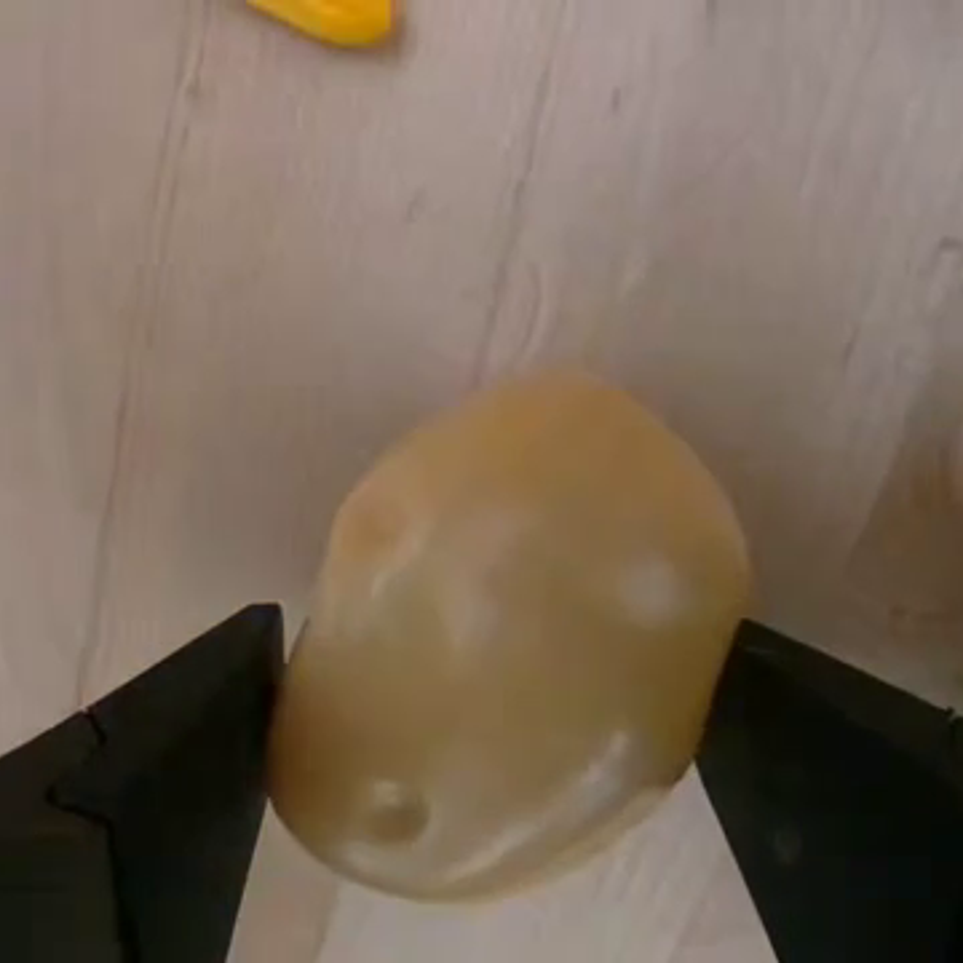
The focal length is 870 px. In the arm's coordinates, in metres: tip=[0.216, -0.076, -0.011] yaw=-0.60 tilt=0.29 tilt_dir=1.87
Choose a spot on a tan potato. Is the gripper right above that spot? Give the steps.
Tan potato: at (509, 637)
Where the gripper would land: (462, 640)
Gap right in the image ≈ 0.008 m
Gap up in the image ≈ 0.011 m
Image right, in the arm's axes = (cos(yaw), sin(yaw)) = (cos(-0.60), sin(-0.60)) = (0.825, -0.565)
Image up, in the arm's axes = (-sin(yaw), cos(yaw)) = (0.565, 0.825)
Move = gap right · image right + gap up · image up = 0.008 · (0.825, -0.565) + 0.011 · (0.565, 0.825) = (0.013, 0.005) m
New position = tip + move = (0.216, -0.076) + (0.013, 0.005) = (0.229, -0.071) m
Length of the move = √(0.013² + 0.005²) = 0.014 m
Lined up (within 0.02 m)? 0.014 < 0.02, so yes
